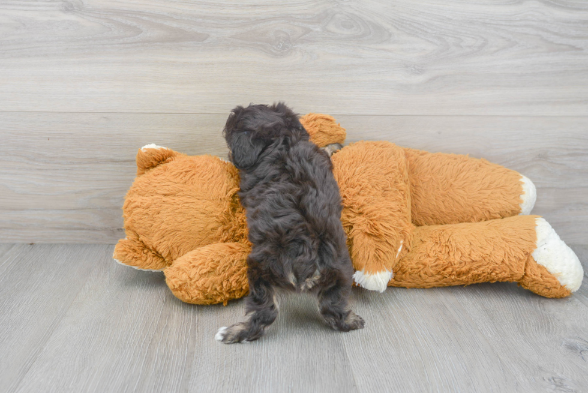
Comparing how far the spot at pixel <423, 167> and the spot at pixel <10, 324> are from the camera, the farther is the spot at pixel <423, 167>.
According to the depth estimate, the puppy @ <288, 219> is six hundred sixty-six millimetres from the camera.
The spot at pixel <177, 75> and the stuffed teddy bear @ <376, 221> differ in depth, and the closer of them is the stuffed teddy bear @ <376, 221>.
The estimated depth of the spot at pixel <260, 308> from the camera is six hundred fifty millimetres.
